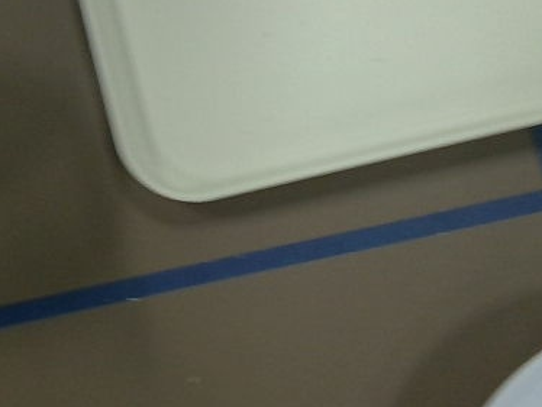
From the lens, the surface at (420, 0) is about 34.6 centimetres away.
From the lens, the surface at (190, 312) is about 31.3 centimetres away.
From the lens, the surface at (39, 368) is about 30.5 centimetres away.
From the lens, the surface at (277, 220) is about 32.3 centimetres away.
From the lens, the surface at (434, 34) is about 34.2 centimetres away.
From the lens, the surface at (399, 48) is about 34.1 centimetres away.
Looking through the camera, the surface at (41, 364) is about 30.5 centimetres away.
